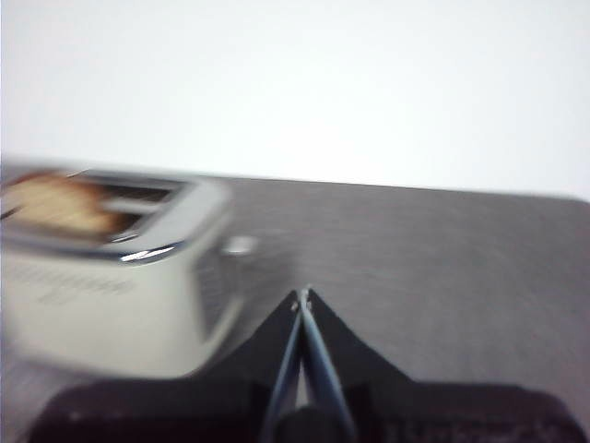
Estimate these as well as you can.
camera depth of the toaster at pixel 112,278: 37.0 cm
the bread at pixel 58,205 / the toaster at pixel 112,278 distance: 9.7 cm
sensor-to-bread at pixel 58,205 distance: 39.9 cm
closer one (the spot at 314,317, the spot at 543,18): the spot at 314,317
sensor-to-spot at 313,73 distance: 73.9 cm
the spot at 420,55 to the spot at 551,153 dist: 28.0 cm
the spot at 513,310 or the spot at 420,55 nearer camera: the spot at 513,310
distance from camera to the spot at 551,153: 71.3 cm
